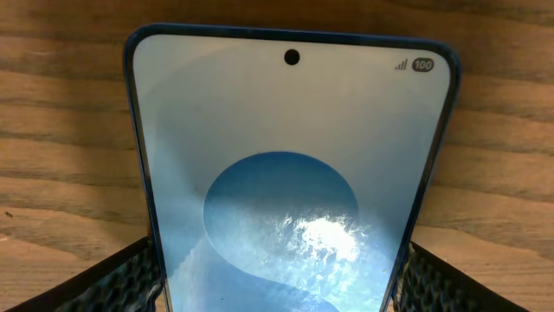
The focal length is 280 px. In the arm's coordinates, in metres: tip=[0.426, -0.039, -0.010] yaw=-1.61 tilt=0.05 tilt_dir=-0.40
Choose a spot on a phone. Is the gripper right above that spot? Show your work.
Phone: at (289, 120)
Going straight down, the gripper lands at: (276, 255)
Gap right in the image ~ 0.003 m
Gap up in the image ~ 0.050 m
Image right, in the arm's axes = (cos(yaw), sin(yaw)) = (cos(-1.61), sin(-1.61)) = (-0.039, -0.999)
Image up, in the arm's axes = (-sin(yaw), cos(yaw)) = (0.999, -0.039)
Move = gap right * image right + gap up * image up = 0.003 * (-0.039, -0.999) + 0.050 * (0.999, -0.039) = (0.050, -0.005) m
Goal = tip + move = (0.426, -0.039) + (0.050, -0.005) = (0.476, -0.044) m
Length of the move = sqrt(0.050**2 + (-0.005)**2) = 0.050 m
Lined up (within 0.02 m)? 0.050 >= 0.02, so no
